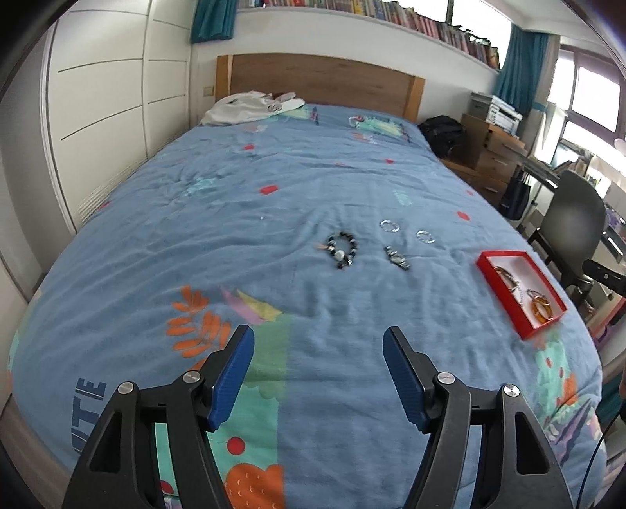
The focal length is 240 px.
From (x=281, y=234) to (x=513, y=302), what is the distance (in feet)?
1.495

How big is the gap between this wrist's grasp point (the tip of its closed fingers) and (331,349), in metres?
0.166

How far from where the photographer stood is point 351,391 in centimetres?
24.5

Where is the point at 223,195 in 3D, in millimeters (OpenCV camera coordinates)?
(-216, -163, 505)

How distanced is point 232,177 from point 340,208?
30.6 cm

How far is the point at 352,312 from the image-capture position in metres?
0.325

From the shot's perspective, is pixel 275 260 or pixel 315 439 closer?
pixel 315 439

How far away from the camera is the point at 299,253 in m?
0.391

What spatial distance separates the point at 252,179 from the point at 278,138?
446 mm

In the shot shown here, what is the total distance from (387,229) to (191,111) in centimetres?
194.9

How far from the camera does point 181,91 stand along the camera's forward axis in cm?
123.5

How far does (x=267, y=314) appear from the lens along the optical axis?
0.307 metres

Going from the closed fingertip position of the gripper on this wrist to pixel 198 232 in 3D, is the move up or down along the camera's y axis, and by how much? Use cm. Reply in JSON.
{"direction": "up", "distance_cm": 9.7}

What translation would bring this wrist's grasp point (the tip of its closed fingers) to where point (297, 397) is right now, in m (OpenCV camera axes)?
(-0.021, 0.107, 0.103)

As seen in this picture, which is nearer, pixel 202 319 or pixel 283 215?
pixel 202 319

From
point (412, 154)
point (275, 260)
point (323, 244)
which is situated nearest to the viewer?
point (275, 260)

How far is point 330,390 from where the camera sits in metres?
0.243

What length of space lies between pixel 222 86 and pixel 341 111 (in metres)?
0.940

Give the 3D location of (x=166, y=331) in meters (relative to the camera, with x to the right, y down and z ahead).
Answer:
(-0.201, 0.085, 0.265)

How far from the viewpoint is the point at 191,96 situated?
1.379 metres

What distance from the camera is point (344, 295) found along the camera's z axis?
1.127 ft

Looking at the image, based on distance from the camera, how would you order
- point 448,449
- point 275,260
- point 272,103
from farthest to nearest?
point 272,103 > point 275,260 > point 448,449

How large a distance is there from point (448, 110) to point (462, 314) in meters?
2.012

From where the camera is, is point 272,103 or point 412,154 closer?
point 412,154

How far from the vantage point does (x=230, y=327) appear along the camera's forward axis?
11.23 inches

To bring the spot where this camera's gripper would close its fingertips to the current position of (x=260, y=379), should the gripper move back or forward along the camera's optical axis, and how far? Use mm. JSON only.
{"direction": "forward", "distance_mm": 113}

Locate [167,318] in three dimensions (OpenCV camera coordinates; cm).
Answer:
(-20.5, 7.1, 27.8)
